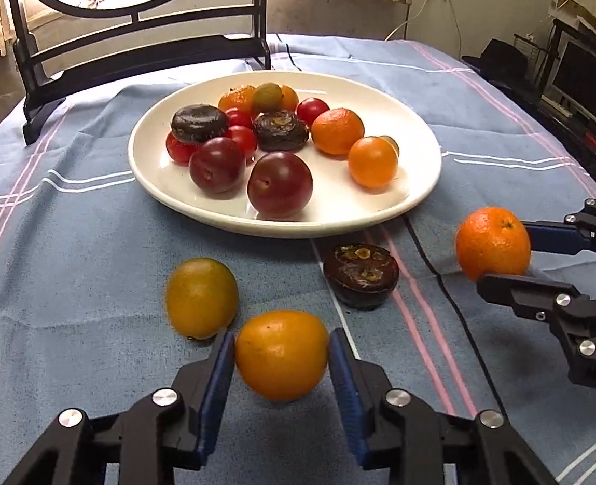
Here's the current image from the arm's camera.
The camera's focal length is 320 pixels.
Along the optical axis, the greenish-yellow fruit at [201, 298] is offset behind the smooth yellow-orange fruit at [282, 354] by 2.9 centimetres.
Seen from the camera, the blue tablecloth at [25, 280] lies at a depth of 15.7 centimetres.
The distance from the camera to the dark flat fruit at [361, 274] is 16.5 centimetres.
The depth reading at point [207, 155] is 19.6 centimetres.
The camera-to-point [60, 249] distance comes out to 18.1 centimetres.
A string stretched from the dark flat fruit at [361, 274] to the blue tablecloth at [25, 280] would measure 21.8 centimetres.
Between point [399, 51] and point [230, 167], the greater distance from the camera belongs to point [399, 51].
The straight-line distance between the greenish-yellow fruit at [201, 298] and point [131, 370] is 5.7 centimetres.
